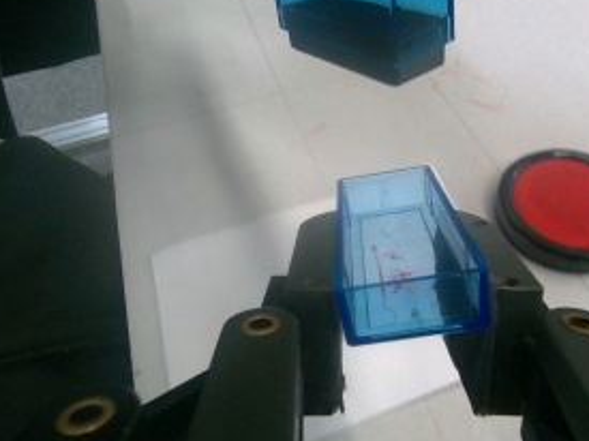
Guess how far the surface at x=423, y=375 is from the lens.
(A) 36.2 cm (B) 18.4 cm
B
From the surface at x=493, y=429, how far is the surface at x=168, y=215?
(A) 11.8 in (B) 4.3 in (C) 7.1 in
C
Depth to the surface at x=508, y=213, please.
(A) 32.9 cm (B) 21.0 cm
B
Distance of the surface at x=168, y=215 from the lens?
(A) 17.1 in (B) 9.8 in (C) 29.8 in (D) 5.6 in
B
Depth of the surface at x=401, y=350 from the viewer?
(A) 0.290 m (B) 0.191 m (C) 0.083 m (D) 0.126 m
B
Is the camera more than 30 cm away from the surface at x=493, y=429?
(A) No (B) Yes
A
